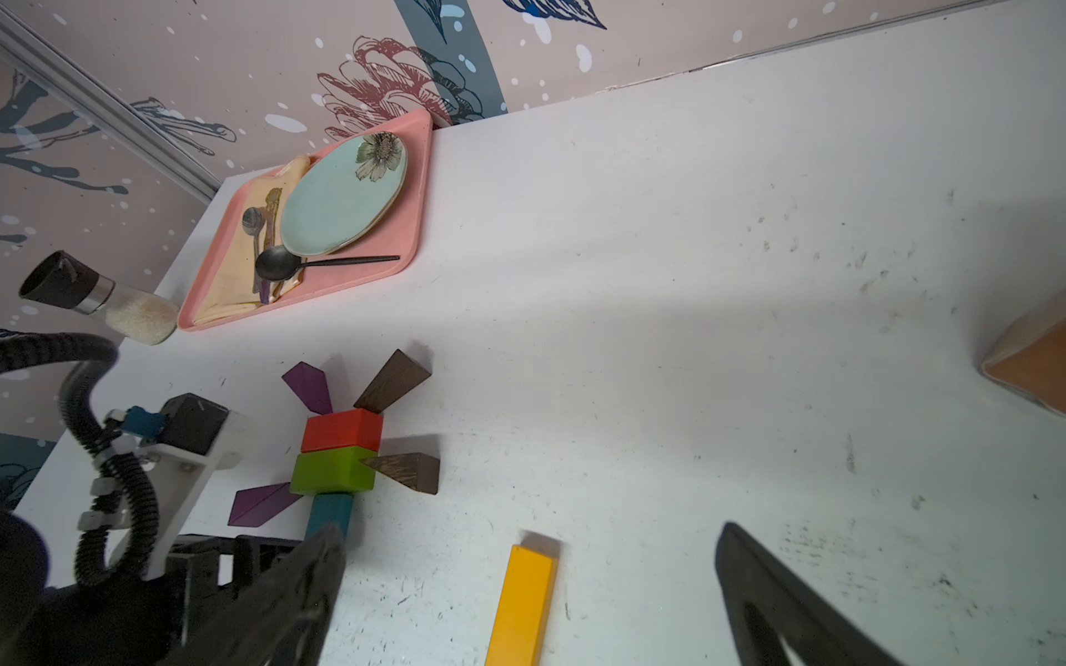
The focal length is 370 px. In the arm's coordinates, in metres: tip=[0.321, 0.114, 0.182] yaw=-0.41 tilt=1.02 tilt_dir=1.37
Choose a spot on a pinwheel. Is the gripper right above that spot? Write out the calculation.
Pinwheel: pixel (340, 455)
Going straight down, the gripper lands at: (617, 552)
Error right in the image ≈ -0.214 m
Error up in the image ≈ 0.063 m
Image right, in the arm's axes = (cos(yaw), sin(yaw)) = (cos(-0.41), sin(-0.41)) = (0.917, -0.399)
Image up, in the arm's axes = (-sin(yaw), cos(yaw)) = (0.399, 0.917)
Move = error right × image right + error up × image up = -0.214 × (0.917, -0.399) + 0.063 × (0.399, 0.917) = (-0.171, 0.143) m
New position = tip + move = (0.321, 0.114) + (-0.171, 0.143) = (0.150, 0.257) m
Distance to move = √((-0.171)² + 0.143²) = 0.223 m
Lined up (within 0.02 m)? 0.223 ≥ 0.02, so no
